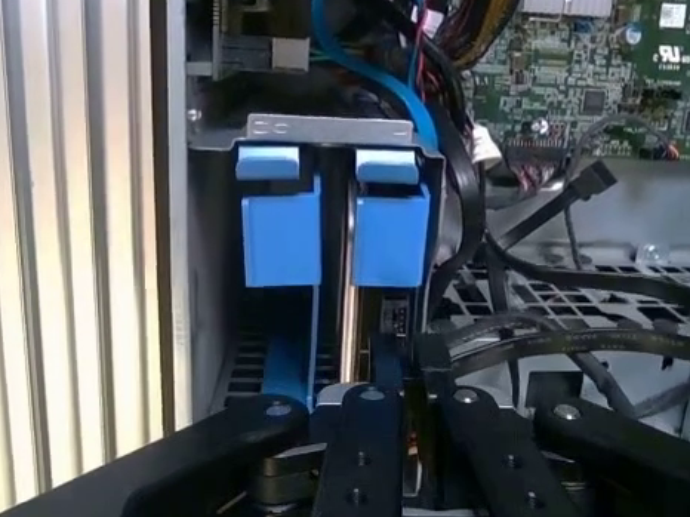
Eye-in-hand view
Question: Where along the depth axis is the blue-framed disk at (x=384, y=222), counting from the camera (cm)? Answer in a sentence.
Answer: Seen from the camera, the blue-framed disk at (x=384, y=222) lies at a depth of 16.2 cm.

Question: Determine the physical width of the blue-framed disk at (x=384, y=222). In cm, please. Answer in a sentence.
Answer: For the blue-framed disk at (x=384, y=222), the width is 2.0 cm.

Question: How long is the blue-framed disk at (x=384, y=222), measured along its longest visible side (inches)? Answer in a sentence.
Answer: The real-world length of the blue-framed disk at (x=384, y=222) comes to approximately 1.6 in.

